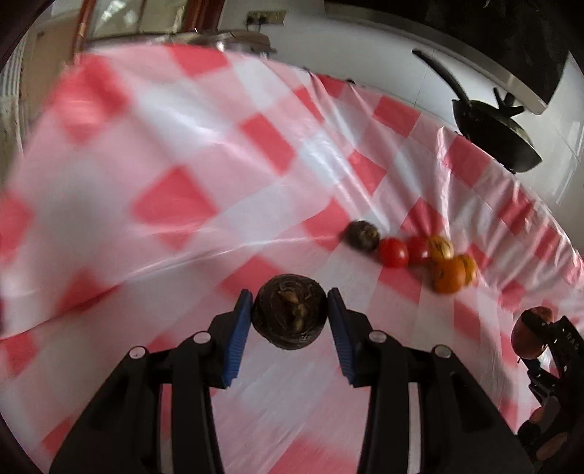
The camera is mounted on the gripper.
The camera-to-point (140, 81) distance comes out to 9.4 cm.
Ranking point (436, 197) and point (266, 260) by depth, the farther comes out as point (436, 197).
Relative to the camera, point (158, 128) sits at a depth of 11.7 cm.
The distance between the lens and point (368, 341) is 7.4 cm.
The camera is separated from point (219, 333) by 8.1 cm.
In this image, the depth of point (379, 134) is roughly 26.4 cm.
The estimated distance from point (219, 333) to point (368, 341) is 5.8 cm.
